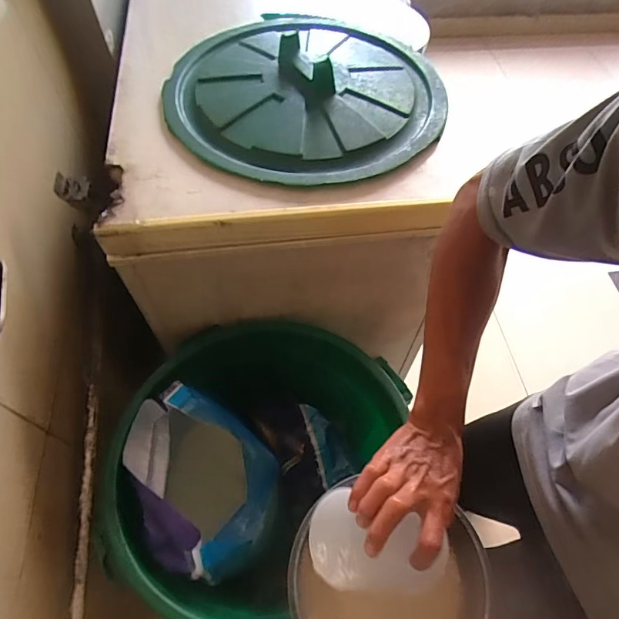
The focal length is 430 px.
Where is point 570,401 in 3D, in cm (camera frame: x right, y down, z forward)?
(30.3, 10.7, 48.5)

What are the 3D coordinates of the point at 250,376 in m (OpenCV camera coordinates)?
(-0.134, 0.153, 0.988)

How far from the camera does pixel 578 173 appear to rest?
31.1 cm

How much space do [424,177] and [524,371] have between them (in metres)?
0.358

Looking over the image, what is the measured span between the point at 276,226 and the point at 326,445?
0.509 m

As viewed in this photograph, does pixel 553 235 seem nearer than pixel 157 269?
Yes

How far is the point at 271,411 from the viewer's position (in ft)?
3.296

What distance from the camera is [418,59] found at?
0.861 meters

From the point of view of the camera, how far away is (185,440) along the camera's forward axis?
859 mm

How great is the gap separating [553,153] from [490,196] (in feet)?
0.241

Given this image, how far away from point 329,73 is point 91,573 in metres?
1.126

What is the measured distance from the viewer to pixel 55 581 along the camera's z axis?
24.38 inches

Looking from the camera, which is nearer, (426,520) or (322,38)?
(426,520)

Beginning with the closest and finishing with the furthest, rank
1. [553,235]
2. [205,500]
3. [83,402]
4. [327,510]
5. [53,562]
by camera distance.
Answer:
[553,235] → [327,510] → [53,562] → [83,402] → [205,500]

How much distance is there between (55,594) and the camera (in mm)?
615

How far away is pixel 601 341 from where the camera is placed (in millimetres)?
658

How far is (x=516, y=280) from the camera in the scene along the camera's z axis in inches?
26.34

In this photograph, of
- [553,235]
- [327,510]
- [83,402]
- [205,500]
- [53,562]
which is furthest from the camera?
[205,500]

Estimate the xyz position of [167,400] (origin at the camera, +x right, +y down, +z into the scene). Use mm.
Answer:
(-223, 144, 682)

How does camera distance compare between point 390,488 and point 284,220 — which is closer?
point 390,488

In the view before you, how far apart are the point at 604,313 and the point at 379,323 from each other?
0.421 metres

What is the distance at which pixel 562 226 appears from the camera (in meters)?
0.351

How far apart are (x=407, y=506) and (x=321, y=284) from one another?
0.445 meters
